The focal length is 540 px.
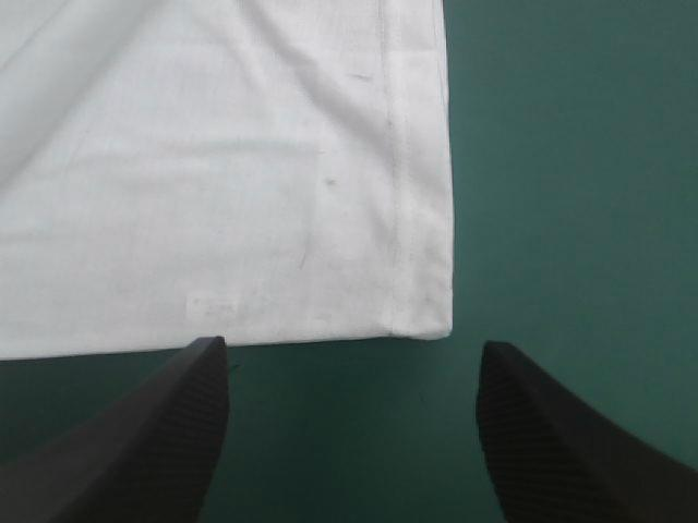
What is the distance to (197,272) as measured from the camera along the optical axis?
0.219 meters

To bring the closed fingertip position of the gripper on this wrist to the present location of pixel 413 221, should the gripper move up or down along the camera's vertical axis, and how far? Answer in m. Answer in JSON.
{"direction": "up", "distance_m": 0.038}

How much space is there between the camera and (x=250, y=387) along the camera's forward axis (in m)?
0.218

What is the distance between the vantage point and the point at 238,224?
22.1 cm

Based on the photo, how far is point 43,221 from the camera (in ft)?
0.717

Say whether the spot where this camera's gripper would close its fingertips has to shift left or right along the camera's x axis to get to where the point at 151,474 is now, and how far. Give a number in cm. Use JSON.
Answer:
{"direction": "left", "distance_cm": 3.0}

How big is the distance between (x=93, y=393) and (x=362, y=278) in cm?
11.7

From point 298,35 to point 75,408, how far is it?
17.6 centimetres

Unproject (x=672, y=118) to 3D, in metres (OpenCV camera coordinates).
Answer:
(0.136, -0.049, 0.228)

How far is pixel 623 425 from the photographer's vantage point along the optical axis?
0.219m

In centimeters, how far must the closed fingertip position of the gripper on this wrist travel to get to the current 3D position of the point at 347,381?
10.1

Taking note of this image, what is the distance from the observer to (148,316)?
8.61 inches

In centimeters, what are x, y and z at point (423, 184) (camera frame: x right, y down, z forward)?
(3.1, -2.1, 22.3)

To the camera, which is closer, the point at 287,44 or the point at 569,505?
the point at 569,505

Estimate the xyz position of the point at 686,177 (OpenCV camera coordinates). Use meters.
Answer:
(0.141, -0.025, 0.226)

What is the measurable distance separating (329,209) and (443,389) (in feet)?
0.285

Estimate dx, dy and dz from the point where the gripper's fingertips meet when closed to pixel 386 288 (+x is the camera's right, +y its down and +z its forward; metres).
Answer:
(0.015, -0.011, 0.099)

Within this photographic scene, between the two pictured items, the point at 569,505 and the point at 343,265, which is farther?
the point at 343,265

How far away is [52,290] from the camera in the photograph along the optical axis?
217mm

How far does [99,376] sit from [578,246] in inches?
7.92

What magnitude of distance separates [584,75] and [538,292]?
93 millimetres

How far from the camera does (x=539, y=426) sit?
0.089m

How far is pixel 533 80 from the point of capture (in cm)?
22.8

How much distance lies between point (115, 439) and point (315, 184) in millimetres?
155
